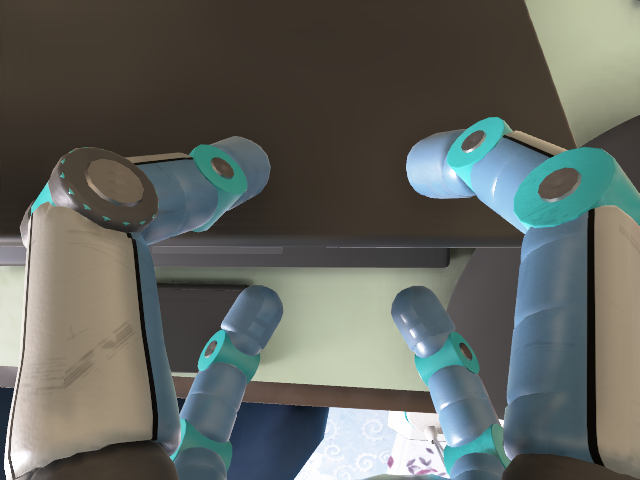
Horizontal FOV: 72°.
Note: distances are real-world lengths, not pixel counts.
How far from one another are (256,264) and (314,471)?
1162mm

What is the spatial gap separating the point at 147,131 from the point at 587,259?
13.8 cm

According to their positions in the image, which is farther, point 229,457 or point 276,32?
point 276,32

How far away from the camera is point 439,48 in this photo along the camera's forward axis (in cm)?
16.6

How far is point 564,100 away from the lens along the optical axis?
0.28 metres

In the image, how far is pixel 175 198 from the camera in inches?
2.98

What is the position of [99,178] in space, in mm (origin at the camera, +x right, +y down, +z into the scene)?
(-32, -9, 63)

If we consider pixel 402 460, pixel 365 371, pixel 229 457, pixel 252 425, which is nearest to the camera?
pixel 229 457

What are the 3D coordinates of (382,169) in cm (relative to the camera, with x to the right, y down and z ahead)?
(2.0, -2.2, 13.8)

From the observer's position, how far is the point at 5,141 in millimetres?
149

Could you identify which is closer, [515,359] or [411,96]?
[515,359]

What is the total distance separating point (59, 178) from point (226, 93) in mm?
107

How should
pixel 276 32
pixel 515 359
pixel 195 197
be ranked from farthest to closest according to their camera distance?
pixel 276 32
pixel 195 197
pixel 515 359

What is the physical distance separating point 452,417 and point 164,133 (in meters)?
0.12

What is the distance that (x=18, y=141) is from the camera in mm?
149

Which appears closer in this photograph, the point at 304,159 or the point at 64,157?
the point at 64,157

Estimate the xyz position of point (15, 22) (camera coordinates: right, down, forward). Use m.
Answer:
(-0.127, -0.091, 0.182)

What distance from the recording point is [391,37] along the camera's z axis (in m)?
0.17

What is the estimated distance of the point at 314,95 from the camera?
15.6 cm

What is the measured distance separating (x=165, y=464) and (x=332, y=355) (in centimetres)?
29.2

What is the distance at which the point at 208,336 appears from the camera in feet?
1.05

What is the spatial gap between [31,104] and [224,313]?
191mm

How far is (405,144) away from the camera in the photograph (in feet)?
0.47
